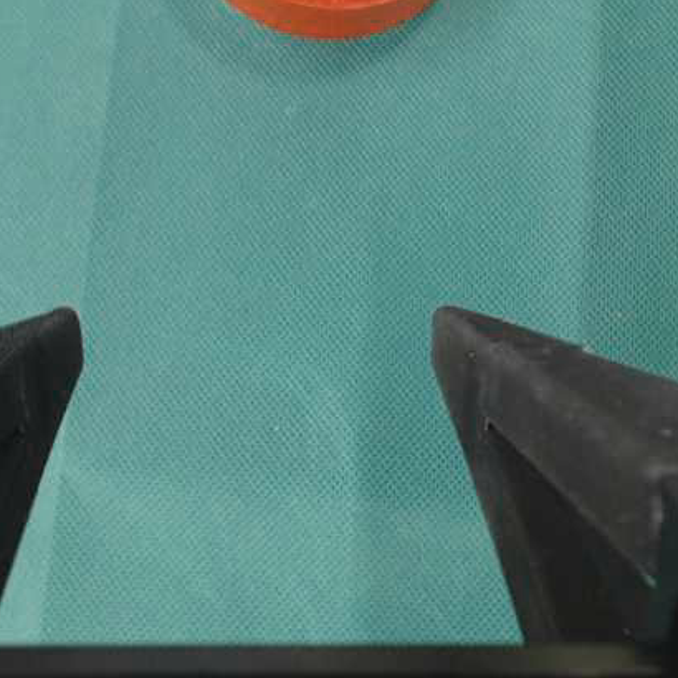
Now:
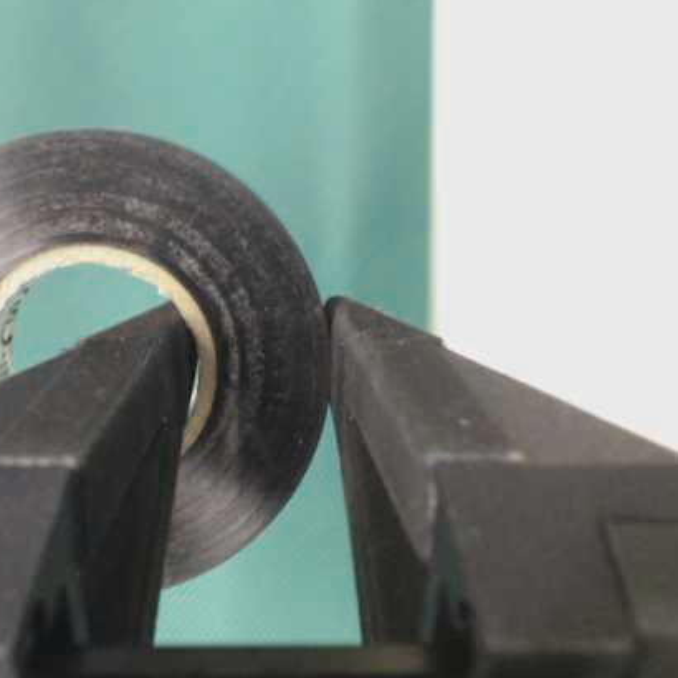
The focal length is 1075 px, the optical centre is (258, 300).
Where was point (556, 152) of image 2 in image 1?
out of view
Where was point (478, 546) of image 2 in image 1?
on the gripper
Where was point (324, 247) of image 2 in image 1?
hidden
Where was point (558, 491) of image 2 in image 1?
on the gripper
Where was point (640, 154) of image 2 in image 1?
out of view
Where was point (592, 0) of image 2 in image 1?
out of view
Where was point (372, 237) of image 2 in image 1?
hidden
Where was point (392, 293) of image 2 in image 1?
hidden
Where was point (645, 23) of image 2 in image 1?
out of view
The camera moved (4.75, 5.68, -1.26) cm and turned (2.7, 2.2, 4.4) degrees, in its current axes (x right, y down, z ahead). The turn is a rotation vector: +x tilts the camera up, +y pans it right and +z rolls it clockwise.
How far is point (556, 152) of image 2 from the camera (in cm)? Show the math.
In image 1: out of view, so can't triangulate
Estimated depth ≈ 26.6 cm
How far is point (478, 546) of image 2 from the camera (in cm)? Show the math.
In image 1: it moves with the camera, so can't triangulate
Estimated depth ≈ 8.0 cm
